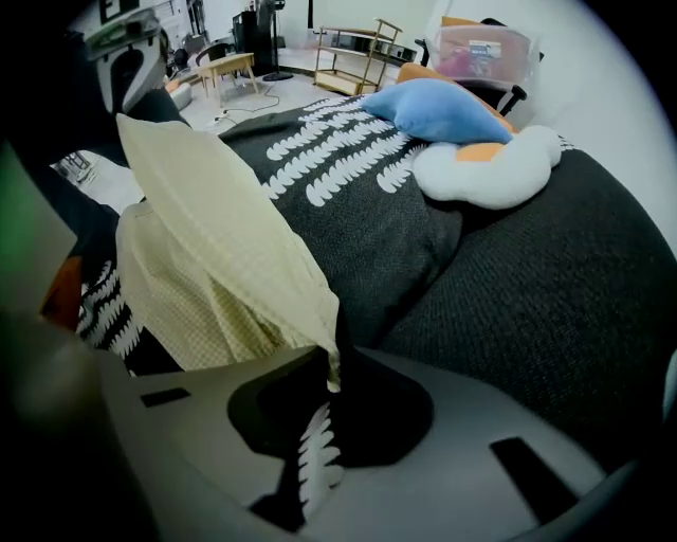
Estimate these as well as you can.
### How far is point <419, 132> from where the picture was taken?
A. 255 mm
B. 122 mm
A.

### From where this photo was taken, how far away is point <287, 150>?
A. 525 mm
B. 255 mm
B.

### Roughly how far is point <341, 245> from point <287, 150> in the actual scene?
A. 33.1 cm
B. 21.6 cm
B.

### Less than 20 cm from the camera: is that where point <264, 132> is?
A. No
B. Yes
A.

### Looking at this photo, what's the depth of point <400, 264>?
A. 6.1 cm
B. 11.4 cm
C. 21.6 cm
C.

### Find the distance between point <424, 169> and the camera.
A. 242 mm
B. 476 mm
A.

